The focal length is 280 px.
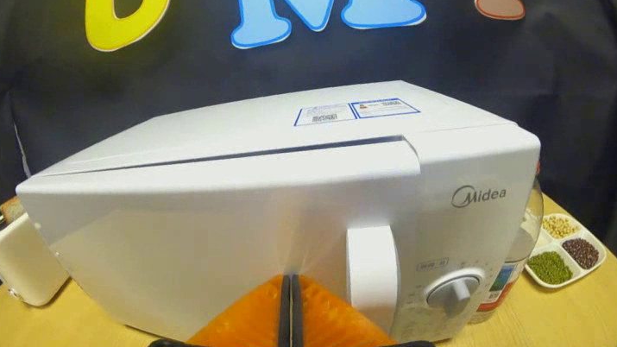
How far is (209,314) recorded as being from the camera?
0.564ft

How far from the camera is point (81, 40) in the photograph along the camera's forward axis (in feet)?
1.427

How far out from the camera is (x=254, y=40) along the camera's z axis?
0.438m

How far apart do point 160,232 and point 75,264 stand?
0.144 m

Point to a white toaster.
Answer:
(18,257)

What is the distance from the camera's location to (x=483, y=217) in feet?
0.382

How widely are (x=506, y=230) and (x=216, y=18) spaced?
21.36 inches

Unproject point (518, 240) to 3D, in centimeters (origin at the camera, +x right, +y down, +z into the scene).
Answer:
(15.7, 5.9, 16.4)

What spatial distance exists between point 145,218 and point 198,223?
0.104 feet

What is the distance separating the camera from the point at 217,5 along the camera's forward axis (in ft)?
1.352

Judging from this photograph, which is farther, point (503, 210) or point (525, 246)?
point (525, 246)

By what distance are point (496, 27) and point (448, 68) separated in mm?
155

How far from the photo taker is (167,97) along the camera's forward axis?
0.493m

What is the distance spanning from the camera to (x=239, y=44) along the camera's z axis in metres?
0.443

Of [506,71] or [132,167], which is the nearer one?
[132,167]

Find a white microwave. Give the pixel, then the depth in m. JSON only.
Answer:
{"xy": [291, 189], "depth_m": 0.109}

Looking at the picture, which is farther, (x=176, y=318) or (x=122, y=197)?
(x=176, y=318)

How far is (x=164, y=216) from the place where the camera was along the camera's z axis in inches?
4.78

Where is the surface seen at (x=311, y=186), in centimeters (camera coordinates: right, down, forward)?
(0.1, 0.6, 10.8)
